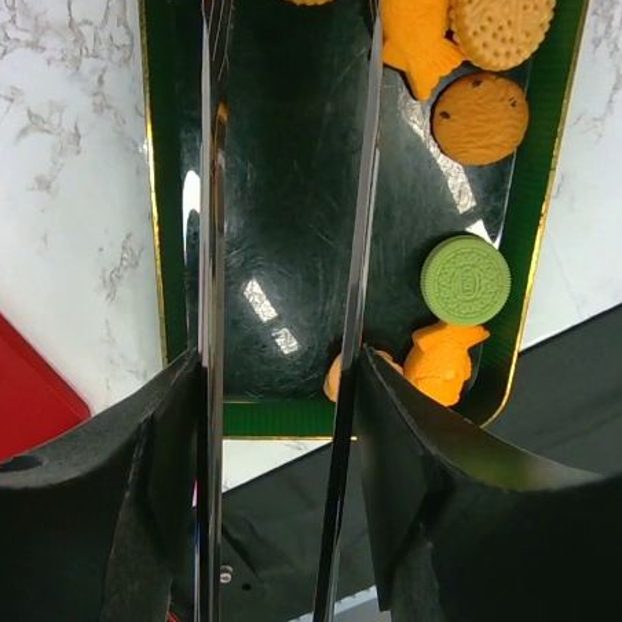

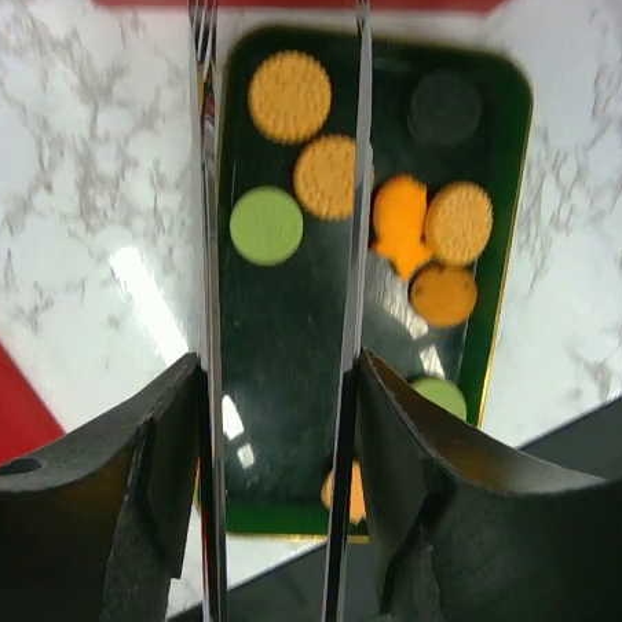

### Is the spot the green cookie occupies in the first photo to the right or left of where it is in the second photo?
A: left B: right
B

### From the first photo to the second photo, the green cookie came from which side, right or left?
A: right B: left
A

